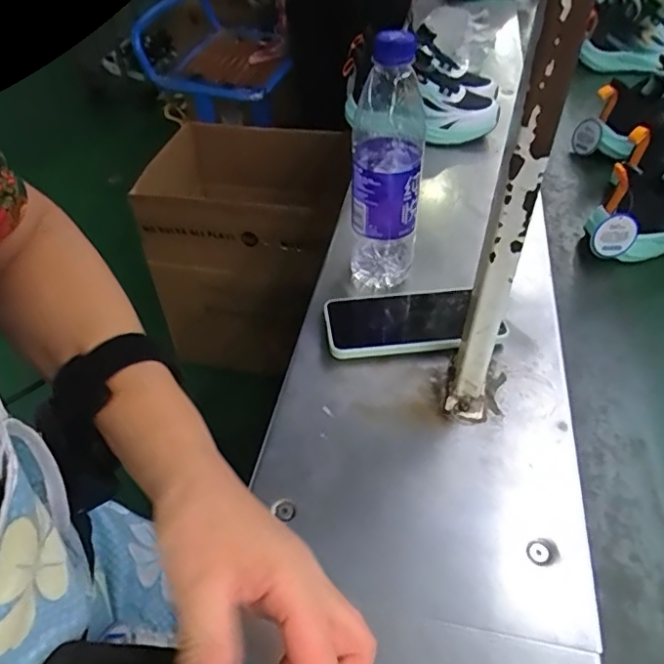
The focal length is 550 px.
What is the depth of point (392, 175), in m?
0.463
